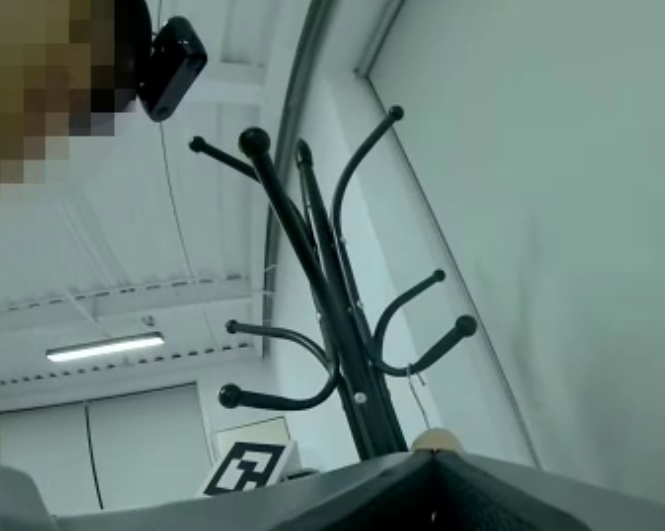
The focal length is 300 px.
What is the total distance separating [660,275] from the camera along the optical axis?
24.8cm

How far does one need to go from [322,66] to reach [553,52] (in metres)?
0.949

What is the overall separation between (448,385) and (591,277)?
34.2 centimetres

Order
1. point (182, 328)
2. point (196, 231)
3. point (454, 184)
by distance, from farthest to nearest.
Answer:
point (182, 328) → point (196, 231) → point (454, 184)

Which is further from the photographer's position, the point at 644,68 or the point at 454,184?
the point at 454,184

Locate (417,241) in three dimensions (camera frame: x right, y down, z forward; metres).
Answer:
(0.204, -0.061, 0.715)

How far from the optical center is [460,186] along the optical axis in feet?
2.171

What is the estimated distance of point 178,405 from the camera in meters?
3.946

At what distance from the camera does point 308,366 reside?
182.3cm

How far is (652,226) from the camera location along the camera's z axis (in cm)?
26.0

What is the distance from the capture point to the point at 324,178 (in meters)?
1.071

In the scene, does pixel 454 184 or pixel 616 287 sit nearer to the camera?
pixel 616 287

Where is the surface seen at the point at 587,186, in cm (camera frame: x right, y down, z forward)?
(39.4, -14.4, 36.0)

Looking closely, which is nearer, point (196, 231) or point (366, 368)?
point (366, 368)

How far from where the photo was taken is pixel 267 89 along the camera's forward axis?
1.307 m

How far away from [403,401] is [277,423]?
367.8 centimetres

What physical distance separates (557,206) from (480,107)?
12.42 inches

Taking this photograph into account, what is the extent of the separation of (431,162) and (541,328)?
0.527m

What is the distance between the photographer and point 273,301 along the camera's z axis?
2.947 m

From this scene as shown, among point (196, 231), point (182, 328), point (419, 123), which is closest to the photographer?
point (419, 123)

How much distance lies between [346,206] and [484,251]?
1.367ft

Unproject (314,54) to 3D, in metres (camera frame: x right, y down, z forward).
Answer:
(-0.126, -0.918, 1.228)

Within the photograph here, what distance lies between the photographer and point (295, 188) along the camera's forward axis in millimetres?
1624
